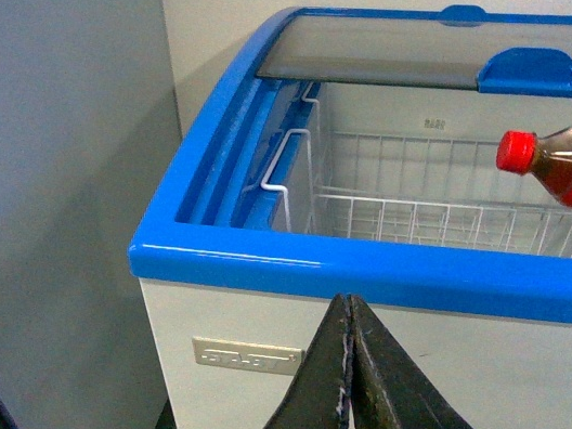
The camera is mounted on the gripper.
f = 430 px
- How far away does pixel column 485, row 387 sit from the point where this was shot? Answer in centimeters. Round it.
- 25 centimeters, roughly.
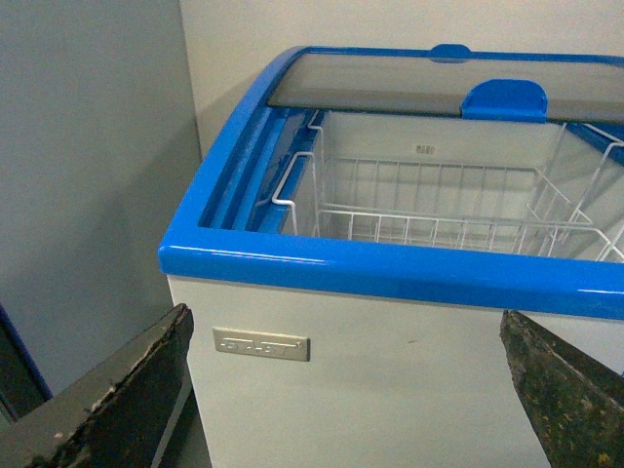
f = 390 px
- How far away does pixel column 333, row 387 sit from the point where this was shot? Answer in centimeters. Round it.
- 29 centimeters, roughly.
